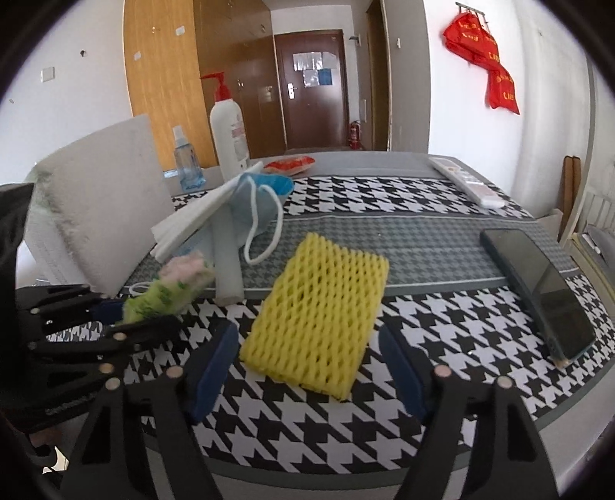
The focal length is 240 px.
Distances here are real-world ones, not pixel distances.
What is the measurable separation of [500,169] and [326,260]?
161.8 cm

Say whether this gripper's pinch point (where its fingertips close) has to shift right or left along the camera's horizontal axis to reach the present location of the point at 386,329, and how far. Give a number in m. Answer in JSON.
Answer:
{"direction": "right", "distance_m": 0.034}

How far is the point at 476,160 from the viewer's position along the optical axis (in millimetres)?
1049

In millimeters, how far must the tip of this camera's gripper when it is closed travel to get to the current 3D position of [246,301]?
63

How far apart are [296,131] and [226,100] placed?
356.0 centimetres

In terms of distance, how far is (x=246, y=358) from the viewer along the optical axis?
12.0 cm

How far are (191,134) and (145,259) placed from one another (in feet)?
4.425

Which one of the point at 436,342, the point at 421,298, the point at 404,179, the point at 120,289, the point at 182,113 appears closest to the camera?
the point at 436,342

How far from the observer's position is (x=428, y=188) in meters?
0.301

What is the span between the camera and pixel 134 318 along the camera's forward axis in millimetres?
117

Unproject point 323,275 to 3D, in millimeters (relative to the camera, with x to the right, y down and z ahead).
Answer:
(11, 9, 158)

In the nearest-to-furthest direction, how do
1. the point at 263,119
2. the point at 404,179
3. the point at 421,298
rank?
the point at 421,298
the point at 404,179
the point at 263,119

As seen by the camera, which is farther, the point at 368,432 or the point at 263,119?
the point at 263,119

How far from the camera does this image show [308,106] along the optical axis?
3.060 metres

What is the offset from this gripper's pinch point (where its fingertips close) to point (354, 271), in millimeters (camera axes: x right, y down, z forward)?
(31, -30, 33)

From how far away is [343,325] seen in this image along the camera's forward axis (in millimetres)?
132

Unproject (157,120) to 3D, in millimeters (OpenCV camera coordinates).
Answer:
(-984, -921, 1094)

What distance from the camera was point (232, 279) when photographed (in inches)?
7.04

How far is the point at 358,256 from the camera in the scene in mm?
172

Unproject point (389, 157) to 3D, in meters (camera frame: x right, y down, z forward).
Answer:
(0.167, -0.213, 0.426)

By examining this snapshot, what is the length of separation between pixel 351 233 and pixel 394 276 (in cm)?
6.8

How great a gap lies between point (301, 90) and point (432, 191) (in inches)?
142.49

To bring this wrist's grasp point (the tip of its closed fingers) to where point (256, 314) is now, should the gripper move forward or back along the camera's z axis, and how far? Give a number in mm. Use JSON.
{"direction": "forward", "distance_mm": 31}

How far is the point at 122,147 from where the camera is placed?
6.78 inches

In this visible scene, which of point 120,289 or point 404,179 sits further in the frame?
point 404,179

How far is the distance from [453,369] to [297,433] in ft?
0.316

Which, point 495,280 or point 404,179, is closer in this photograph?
point 495,280
